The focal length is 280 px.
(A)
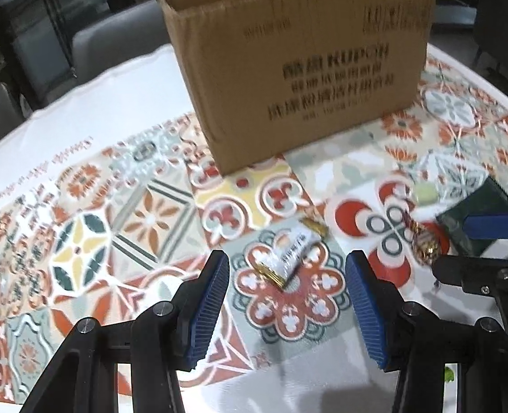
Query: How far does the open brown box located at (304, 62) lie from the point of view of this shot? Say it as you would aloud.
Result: Seven inches.
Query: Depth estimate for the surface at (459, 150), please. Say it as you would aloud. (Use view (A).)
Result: Nine inches.
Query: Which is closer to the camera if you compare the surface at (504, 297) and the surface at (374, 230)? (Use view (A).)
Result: The surface at (504, 297).
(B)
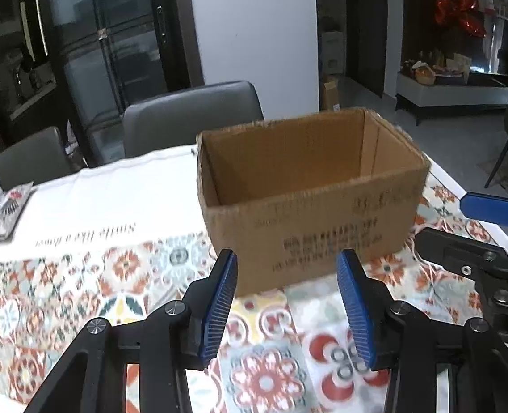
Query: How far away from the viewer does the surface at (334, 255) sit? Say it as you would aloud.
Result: Twelve inches.
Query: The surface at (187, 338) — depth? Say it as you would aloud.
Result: Three inches.
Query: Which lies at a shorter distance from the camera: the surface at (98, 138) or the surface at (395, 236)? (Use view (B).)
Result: The surface at (395, 236).
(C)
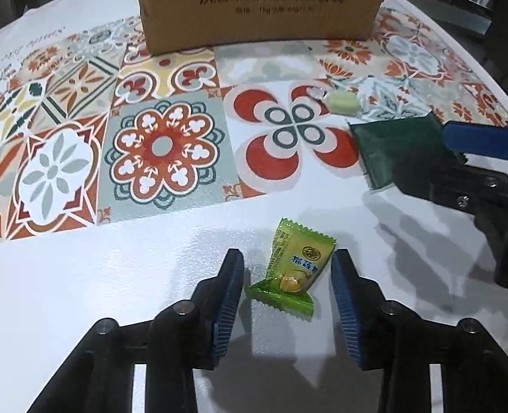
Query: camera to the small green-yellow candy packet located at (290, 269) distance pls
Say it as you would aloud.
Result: Five inches.
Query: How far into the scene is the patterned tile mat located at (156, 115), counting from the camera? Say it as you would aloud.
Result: Seven inches.
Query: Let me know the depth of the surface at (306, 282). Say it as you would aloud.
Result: Five inches.
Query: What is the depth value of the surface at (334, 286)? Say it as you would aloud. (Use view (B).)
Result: Thirteen inches.
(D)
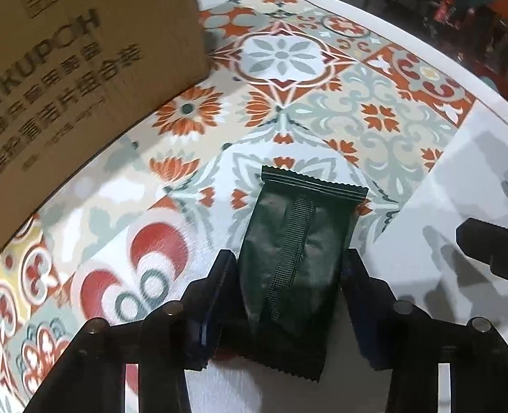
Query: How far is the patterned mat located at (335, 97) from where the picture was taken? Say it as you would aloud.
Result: Seven inches.
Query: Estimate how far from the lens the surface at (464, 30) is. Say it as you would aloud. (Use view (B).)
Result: Sixty-one inches.
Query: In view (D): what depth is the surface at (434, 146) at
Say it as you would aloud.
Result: Six inches.
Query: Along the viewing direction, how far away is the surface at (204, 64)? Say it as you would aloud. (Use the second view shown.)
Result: Forty-seven inches.
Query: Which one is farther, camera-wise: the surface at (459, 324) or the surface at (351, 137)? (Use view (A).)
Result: The surface at (351, 137).
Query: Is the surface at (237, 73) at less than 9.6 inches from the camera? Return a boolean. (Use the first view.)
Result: True
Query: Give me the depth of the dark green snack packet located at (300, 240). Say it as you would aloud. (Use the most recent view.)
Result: Five inches.
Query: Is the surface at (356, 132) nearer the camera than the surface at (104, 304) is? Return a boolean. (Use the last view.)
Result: False
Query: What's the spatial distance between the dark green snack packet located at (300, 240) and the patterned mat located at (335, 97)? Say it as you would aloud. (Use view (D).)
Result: Five inches.
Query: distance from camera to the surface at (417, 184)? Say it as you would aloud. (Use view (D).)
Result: Six inches.
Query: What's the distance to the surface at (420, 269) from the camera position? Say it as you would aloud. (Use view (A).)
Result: Seven inches.
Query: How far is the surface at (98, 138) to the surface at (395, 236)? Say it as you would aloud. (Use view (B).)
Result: Sixty-six inches.
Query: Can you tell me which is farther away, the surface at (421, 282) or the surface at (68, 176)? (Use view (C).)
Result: The surface at (68, 176).
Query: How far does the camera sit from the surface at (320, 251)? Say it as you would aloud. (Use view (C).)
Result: Five inches.
